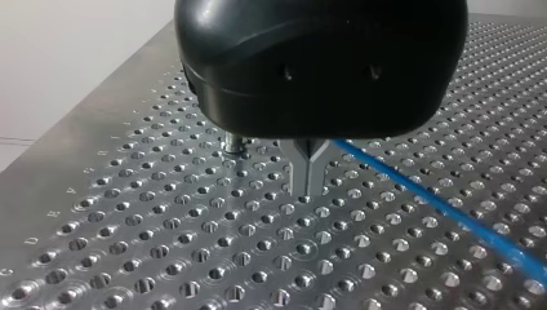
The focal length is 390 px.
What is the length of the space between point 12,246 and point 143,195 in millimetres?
67

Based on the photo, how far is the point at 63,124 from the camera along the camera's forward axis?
0.28 m

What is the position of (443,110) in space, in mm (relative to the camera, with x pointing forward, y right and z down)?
(343, 144, -50)

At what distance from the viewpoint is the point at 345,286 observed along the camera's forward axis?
183 mm

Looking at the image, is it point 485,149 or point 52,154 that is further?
point 485,149

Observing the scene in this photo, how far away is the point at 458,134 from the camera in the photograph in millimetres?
306

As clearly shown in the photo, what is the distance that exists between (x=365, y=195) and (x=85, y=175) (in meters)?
0.17

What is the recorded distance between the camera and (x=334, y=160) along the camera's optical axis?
26.6 cm

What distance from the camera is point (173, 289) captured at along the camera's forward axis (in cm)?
17.4

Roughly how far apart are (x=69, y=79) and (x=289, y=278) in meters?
1.34

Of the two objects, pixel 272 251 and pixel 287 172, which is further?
pixel 287 172

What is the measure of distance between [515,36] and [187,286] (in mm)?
576

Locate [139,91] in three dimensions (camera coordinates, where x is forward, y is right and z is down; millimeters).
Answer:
(338, -119, -66)

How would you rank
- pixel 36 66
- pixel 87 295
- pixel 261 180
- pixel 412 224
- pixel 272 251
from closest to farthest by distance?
1. pixel 87 295
2. pixel 272 251
3. pixel 412 224
4. pixel 261 180
5. pixel 36 66

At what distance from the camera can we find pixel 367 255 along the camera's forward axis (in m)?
0.20

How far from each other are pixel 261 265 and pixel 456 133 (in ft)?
0.67

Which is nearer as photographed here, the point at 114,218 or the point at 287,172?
the point at 114,218

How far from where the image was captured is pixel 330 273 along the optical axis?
187 millimetres

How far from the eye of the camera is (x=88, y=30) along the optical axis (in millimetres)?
1185

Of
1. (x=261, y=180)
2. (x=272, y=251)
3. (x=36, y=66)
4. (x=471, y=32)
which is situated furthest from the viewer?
(x=36, y=66)

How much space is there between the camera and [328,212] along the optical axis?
8.83 inches

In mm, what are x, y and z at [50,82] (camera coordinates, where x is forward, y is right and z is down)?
(1290, -744, -279)

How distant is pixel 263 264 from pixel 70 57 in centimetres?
129.2
